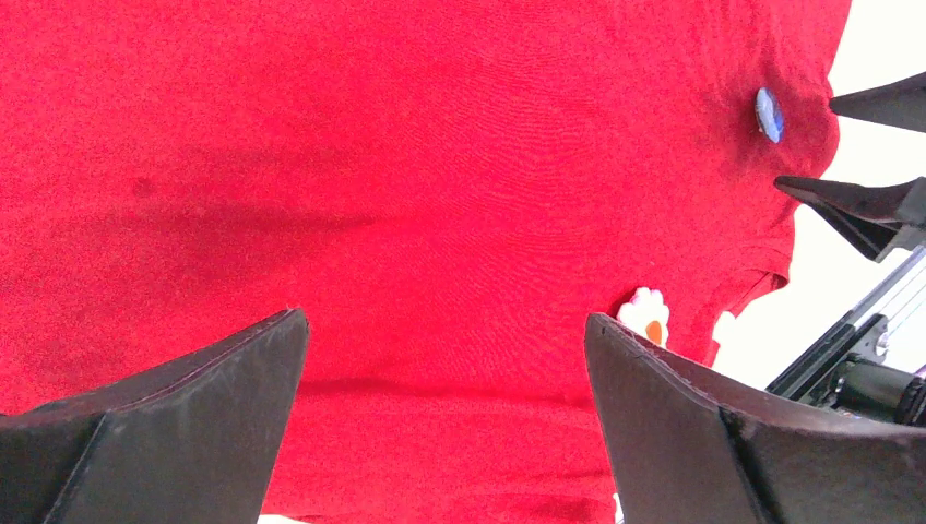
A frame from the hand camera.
What distance along the pointing axis separates the jaws from the small blue oval disc near (770, 115) (cm)? Answer: 23 cm
Does the cloth near (426, 168) appear on the left or right relative to the tool tip? Answer: Left
State the lateral offset of the small blue oval disc near (770, 115) with respect to the gripper tips. [cm] Answer: Right by 24 cm
tcp to the cloth near (426, 168) along the approach axis, how far
[cm] Answer: 11 cm
